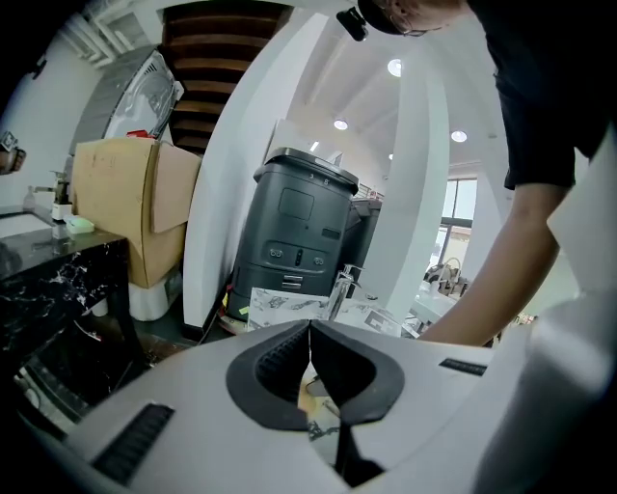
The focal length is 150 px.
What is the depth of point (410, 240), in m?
0.522
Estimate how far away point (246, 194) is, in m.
1.111
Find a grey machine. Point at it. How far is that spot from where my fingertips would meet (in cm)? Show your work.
Where the fingertips would meet: pixel (318, 316), depth ≈ 11.0 cm
Grey machine: pixel (300, 232), depth ≈ 69.8 cm
Forward = object depth - fingertip depth = 69.8 - 11.0 = 58.8 cm
Right of the fingertips ≈ -4.7 cm
Down from the fingertips ≈ -13.6 cm
Distance = √(forward² + right² + down²) = √(58.8² + (-4.7)² + (-13.6)²) = 60.5 cm
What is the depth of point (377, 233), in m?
0.718
